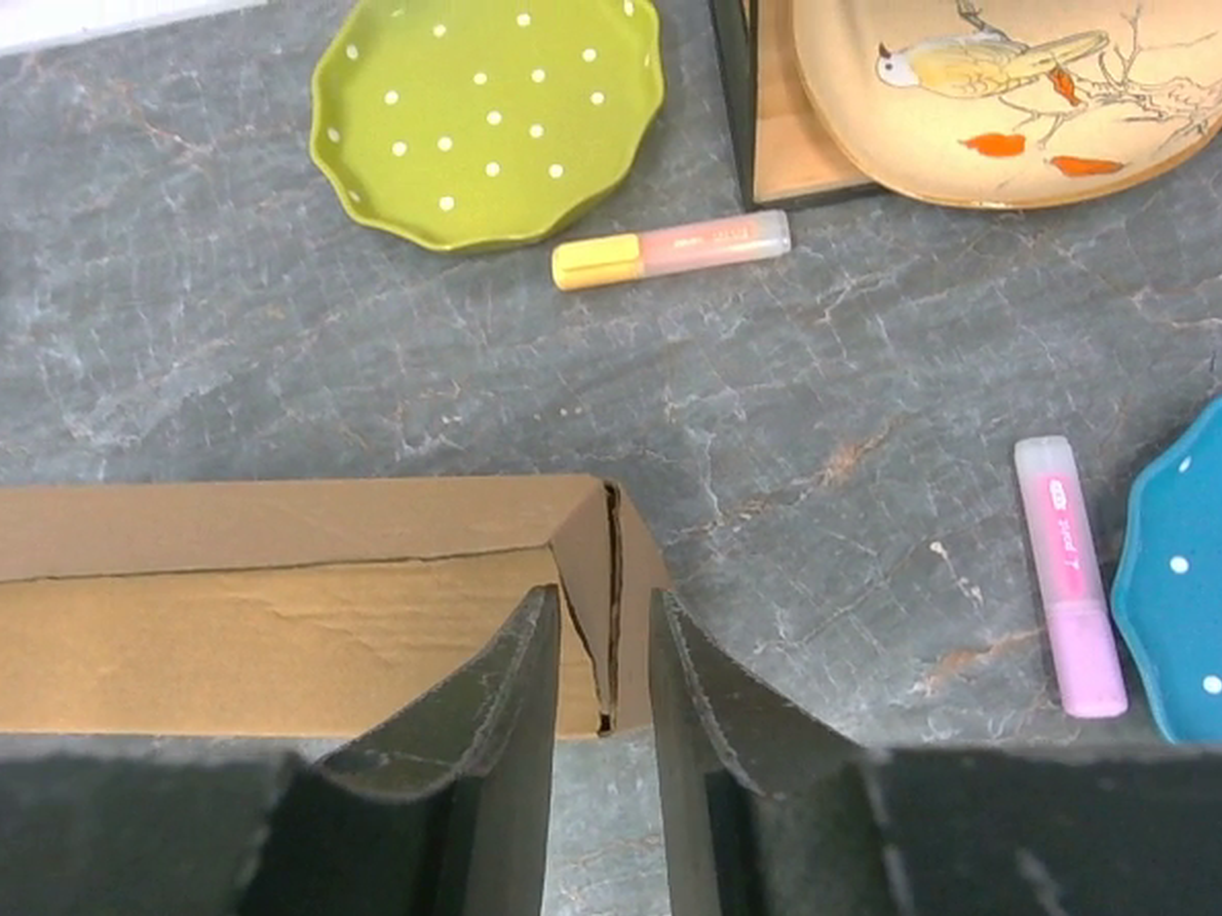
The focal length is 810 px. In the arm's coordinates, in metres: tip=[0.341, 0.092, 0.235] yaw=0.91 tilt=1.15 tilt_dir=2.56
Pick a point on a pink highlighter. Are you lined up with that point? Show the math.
Pink highlighter: pixel (1091, 678)
Spot straight below the gripper: (689, 675)
Offset right in the picture: about 0.162 m
Offset up in the picture: about -0.006 m
Picture right, in the arm's axes = (cos(yaw), sin(yaw)) = (cos(0.91), sin(0.91)) = (0.614, 0.790)
Picture up, in the arm's axes = (-sin(yaw), cos(yaw)) = (-0.790, 0.614)
Move = offset right * picture right + offset up * picture up = 0.162 * (0.614, 0.790) + (-0.006) * (-0.790, 0.614) = (0.104, 0.124) m
Goal = tip + move = (0.341, 0.092) + (0.104, 0.124) = (0.445, 0.216) m
Distance to move = sqrt(0.104^2 + 0.124^2) = 0.162 m
Lined up (within 0.02 m)? 0.162 >= 0.02, so no
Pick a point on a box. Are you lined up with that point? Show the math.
Box: pixel (296, 611)
Spot straight below the gripper: (689, 675)
Offset right in the picture: about -0.083 m
Offset up in the picture: about 0.005 m
Picture right, in the arm's axes = (cos(yaw), sin(yaw)) = (cos(0.91), sin(0.91)) = (0.614, 0.790)
Picture up, in the arm's axes = (-sin(yaw), cos(yaw)) = (-0.790, 0.614)
Move = offset right * picture right + offset up * picture up = -0.083 * (0.614, 0.790) + 0.005 * (-0.790, 0.614) = (-0.055, -0.062) m
Goal = tip + move = (0.341, 0.092) + (-0.055, -0.062) = (0.286, 0.030) m
Distance to move = sqrt((-0.055)^2 + (-0.062)^2) = 0.083 m
Lined up (within 0.02 m)? 0.083 >= 0.02, so no
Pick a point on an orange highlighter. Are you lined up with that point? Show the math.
Orange highlighter: pixel (738, 237)
Spot straight below the gripper: (689, 675)
Offset right in the picture: about 0.032 m
Offset up in the picture: about 0.206 m
Picture right, in the arm's axes = (cos(yaw), sin(yaw)) = (cos(0.91), sin(0.91)) = (0.614, 0.790)
Picture up, in the arm's axes = (-sin(yaw), cos(yaw)) = (-0.790, 0.614)
Move = offset right * picture right + offset up * picture up = 0.032 * (0.614, 0.790) + 0.206 * (-0.790, 0.614) = (-0.143, 0.152) m
Goal = tip + move = (0.341, 0.092) + (-0.143, 0.152) = (0.198, 0.244) m
Distance to move = sqrt((-0.143)^2 + 0.152^2) = 0.209 m
Lined up (within 0.02 m)? 0.209 >= 0.02, so no
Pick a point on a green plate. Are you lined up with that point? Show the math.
Green plate: pixel (475, 122)
Spot straight below the gripper: (689, 675)
Offset right in the picture: about -0.106 m
Offset up in the picture: about 0.294 m
Picture right, in the arm's axes = (cos(yaw), sin(yaw)) = (cos(0.91), sin(0.91)) = (0.614, 0.790)
Picture up, in the arm's axes = (-sin(yaw), cos(yaw)) = (-0.790, 0.614)
Move = offset right * picture right + offset up * picture up = -0.106 * (0.614, 0.790) + 0.294 * (-0.790, 0.614) = (-0.297, 0.097) m
Goal = tip + move = (0.341, 0.092) + (-0.297, 0.097) = (0.044, 0.189) m
Distance to move = sqrt((-0.297)^2 + 0.097^2) = 0.312 m
Lined up (within 0.02 m)? 0.312 >= 0.02, so no
